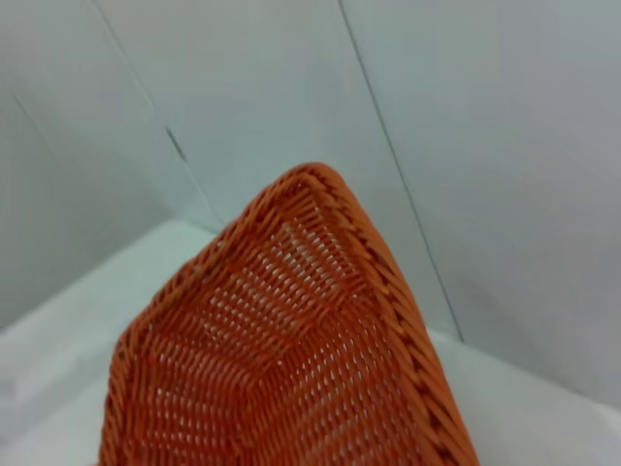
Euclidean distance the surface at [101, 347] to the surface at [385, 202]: 0.433 m
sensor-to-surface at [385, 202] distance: 0.460 m
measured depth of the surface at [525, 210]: 0.357 m
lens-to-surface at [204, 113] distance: 0.609 m
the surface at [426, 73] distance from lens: 0.344 m
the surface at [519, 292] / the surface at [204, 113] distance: 0.367 m
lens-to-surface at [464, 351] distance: 0.493 m
